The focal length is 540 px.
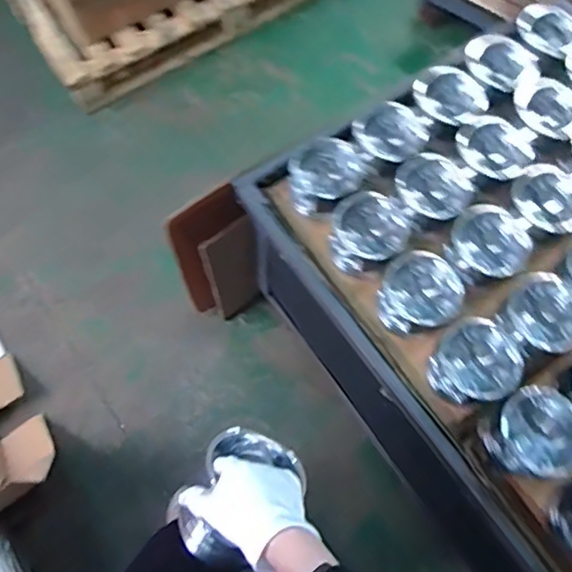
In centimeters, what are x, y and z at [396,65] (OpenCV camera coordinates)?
(40.1, -80.0, 194.8)

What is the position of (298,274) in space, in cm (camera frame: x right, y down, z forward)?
(2.1, -1.9, 88.9)

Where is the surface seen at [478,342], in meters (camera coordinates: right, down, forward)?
(0.290, 0.085, 0.808)

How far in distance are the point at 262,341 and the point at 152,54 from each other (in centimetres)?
105.3

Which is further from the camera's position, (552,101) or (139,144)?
(139,144)

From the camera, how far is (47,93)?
72.25 inches

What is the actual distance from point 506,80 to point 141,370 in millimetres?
1140

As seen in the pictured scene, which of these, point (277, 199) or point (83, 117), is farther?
point (83, 117)

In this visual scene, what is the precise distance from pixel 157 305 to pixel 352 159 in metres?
0.834

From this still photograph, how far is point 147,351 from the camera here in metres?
1.513

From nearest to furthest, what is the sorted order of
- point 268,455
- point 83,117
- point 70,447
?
point 268,455 < point 70,447 < point 83,117

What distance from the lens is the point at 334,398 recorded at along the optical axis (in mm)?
1493

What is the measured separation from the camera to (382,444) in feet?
4.789

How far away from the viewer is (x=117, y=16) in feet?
5.557

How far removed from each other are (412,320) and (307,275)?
192mm

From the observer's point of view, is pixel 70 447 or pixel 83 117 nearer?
pixel 70 447

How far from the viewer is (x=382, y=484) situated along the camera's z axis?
144.0cm

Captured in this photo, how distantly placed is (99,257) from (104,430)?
0.593m

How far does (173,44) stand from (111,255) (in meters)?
0.741

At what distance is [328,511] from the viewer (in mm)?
1462

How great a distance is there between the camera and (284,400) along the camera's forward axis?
1.498 meters

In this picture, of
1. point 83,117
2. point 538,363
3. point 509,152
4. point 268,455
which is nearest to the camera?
point 268,455

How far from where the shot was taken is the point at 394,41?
6.307 feet
